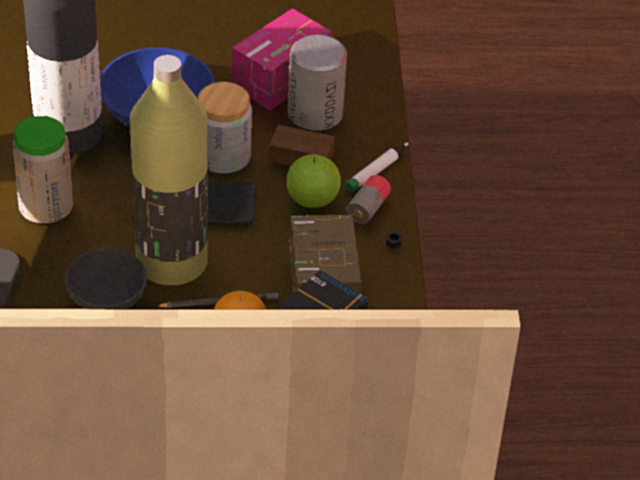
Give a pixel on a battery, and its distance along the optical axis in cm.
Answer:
(368, 199), 231.0 cm

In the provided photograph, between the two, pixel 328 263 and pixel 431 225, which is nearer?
pixel 328 263

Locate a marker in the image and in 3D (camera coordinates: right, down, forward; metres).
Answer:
[374,168], at (0.071, -0.093, 2.378)

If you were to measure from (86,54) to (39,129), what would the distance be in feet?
0.42

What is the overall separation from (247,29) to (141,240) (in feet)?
1.66

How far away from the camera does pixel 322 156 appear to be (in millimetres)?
2325

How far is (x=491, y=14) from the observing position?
3.96 meters

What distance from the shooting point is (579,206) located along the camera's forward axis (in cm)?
354.0

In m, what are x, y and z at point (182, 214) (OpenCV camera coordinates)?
(-0.162, -0.030, 2.154)

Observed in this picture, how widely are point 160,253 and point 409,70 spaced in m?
1.70

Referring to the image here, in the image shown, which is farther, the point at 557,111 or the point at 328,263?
the point at 557,111

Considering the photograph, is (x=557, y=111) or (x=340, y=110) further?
(x=557, y=111)

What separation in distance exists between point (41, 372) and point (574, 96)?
2328mm

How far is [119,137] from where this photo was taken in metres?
2.42

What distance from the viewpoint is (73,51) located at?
227.9 centimetres

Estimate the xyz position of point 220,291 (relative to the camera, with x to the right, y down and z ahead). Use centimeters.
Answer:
(-12.1, 6.3, 223.0)

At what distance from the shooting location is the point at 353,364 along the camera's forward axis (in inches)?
63.98

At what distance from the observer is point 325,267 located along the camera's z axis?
2.17 m

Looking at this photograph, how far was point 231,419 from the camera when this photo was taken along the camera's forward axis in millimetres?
1672
